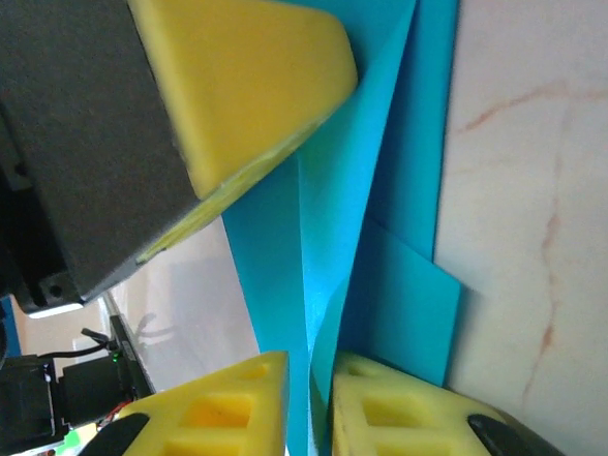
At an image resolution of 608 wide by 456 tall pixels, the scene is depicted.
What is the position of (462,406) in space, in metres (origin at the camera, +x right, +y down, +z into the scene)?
(0.026, 0.029, 0.066)

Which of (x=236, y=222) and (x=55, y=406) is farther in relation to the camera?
(x=55, y=406)

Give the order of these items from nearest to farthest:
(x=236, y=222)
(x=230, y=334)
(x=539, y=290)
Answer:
1. (x=539, y=290)
2. (x=236, y=222)
3. (x=230, y=334)

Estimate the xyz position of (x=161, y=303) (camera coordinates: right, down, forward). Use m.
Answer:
(-0.099, 0.053, 0.283)

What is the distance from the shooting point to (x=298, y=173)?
0.346 ft

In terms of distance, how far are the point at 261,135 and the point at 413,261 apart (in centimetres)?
3.7

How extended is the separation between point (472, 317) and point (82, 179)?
0.07m

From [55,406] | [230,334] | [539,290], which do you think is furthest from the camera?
[55,406]

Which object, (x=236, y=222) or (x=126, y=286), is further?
(x=126, y=286)

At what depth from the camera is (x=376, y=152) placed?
0.250 feet

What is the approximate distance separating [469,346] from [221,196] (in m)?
0.05

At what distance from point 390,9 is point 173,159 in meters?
0.05

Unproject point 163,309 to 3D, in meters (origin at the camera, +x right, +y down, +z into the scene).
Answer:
(-0.096, 0.056, 0.279)

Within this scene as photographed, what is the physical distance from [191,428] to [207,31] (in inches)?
2.43

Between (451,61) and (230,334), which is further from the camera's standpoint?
(230,334)

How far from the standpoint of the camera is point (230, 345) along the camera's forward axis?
176 mm

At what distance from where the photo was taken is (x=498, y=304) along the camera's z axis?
65 mm

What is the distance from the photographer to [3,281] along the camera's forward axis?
88 millimetres

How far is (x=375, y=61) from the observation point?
0.252 ft

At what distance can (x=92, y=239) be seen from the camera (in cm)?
7.2

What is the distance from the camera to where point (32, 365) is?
380 mm

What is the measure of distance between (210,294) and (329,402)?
0.12 m

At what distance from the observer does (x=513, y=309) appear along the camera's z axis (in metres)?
0.06
